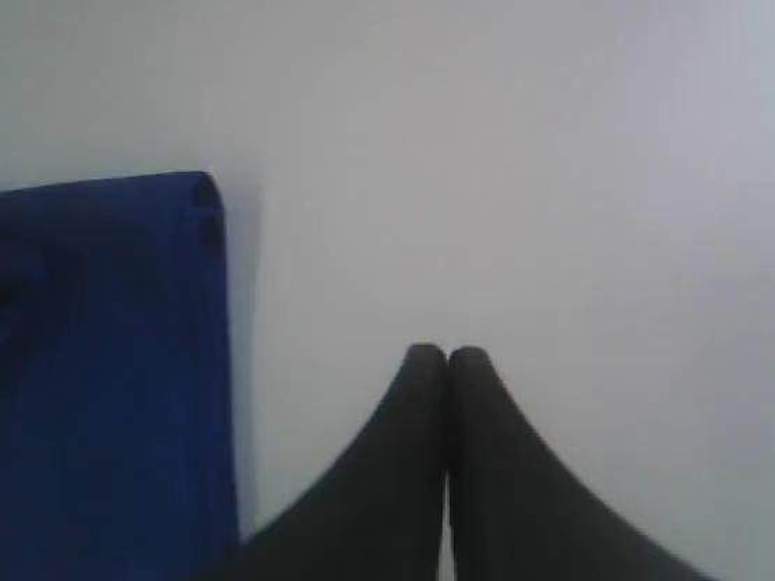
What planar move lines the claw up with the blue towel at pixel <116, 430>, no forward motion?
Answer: Move the gripper 10.7 cm left and 7.4 cm down.
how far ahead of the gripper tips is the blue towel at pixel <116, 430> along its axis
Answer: The blue towel at pixel <116, 430> is 9.0 cm ahead.
